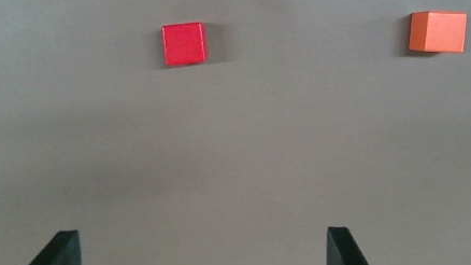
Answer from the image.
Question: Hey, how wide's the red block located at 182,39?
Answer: 5.0 centimetres

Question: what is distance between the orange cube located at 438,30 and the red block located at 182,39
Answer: 31.1 centimetres

